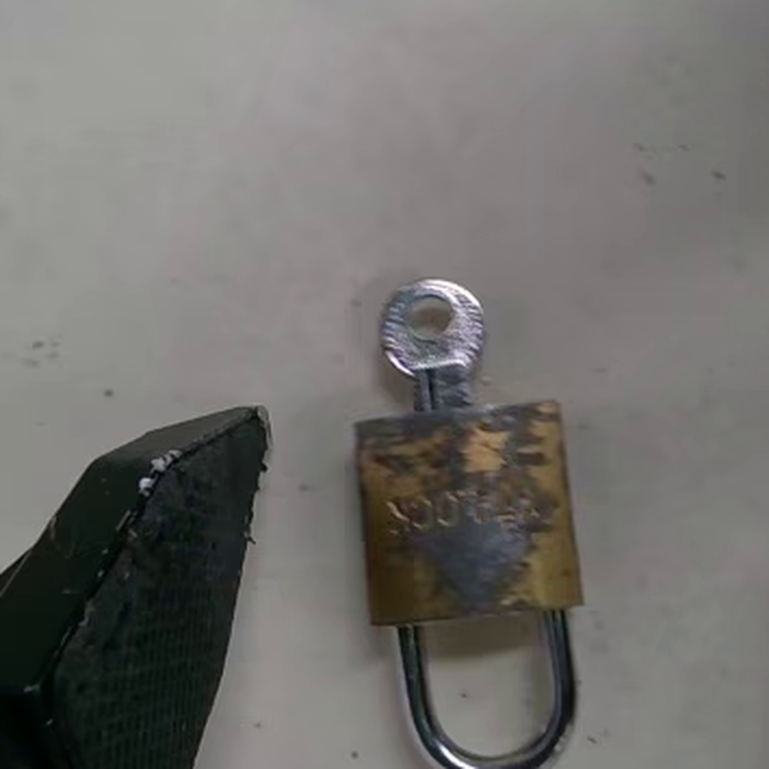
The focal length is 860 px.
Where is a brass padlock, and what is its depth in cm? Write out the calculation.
Location: (466, 486)
Edges: (366, 545), (573, 524)
Size in the image = √((573 - 366)² + (545 - 524)²) = 208 px
True size ≈ 2.3 cm
Distance = focal length × true size / size in the image = 860 × 2.3 / 208 = 9.5 cm
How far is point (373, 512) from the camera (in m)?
0.09
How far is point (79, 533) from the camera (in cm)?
6.9
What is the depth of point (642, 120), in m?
0.11
